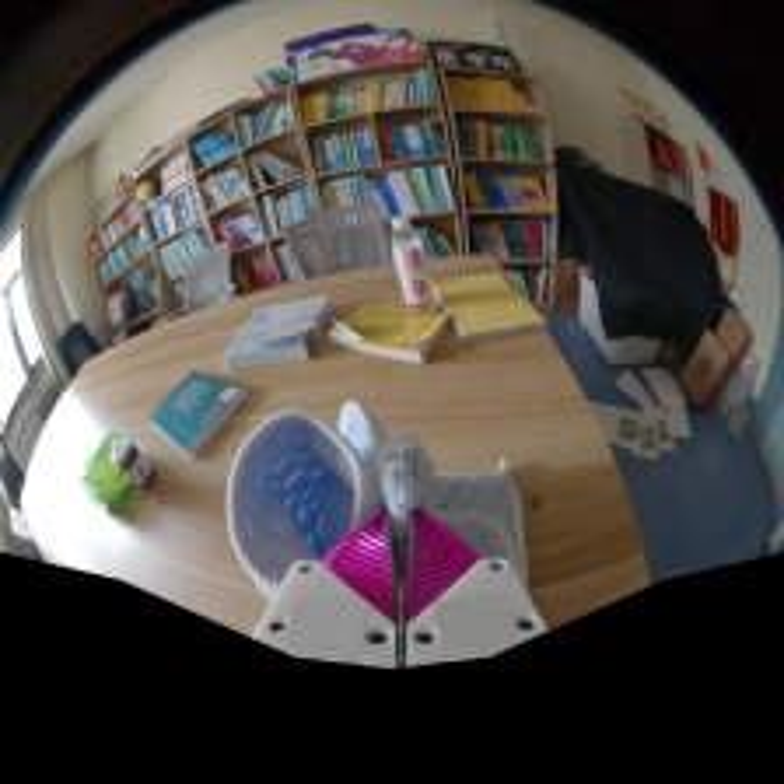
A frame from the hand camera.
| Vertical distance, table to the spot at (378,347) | 2.0 cm. |
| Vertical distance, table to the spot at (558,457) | 0.0 cm. |
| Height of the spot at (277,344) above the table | 4.0 cm. |
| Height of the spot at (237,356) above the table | 3.5 cm. |
